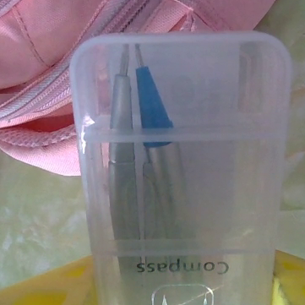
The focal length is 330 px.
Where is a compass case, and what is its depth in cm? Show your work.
Location: (182, 191)
Edges: (84, 187), (281, 187)
Size in the image = 281 − 84 = 197 px
Real size ≈ 4.3 cm
Depth = focal length × real size / size in the image = 330 × 4.3 / 197 = 7.2 cm
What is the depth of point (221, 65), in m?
0.07
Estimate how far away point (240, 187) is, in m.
0.07
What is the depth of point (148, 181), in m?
0.07
